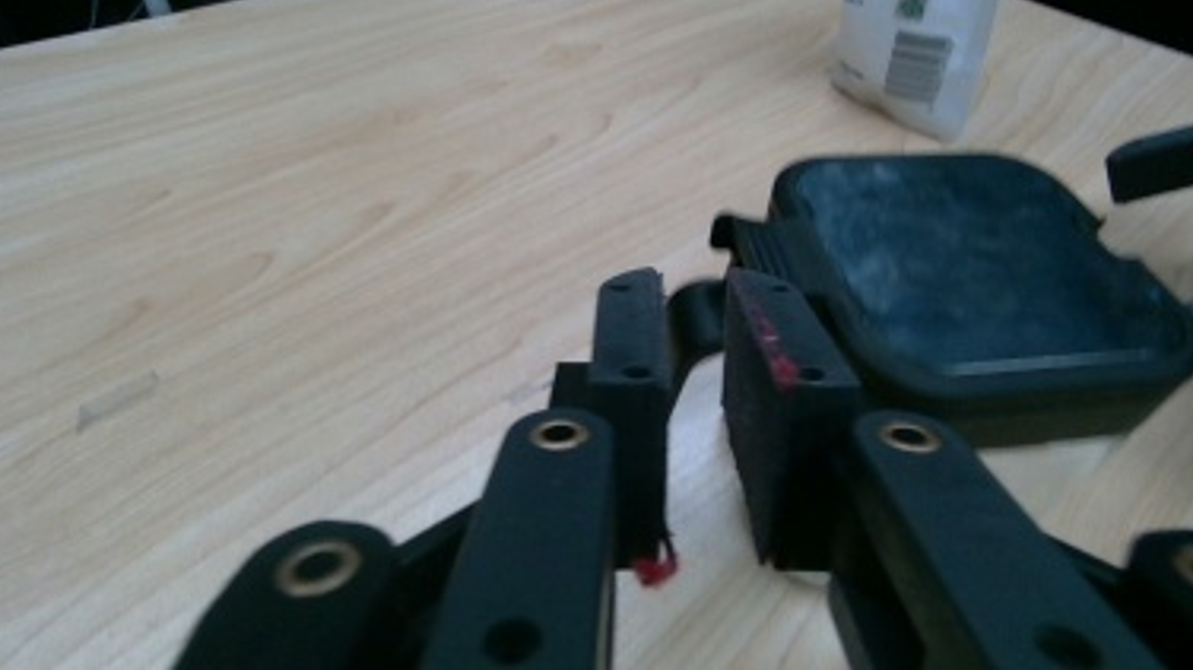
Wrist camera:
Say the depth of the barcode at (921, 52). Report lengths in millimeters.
The barcode at (921, 52) lies at roughly 322 mm from the camera.

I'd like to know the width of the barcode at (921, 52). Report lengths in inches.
The barcode at (921, 52) is approximately 1.0 in in width.

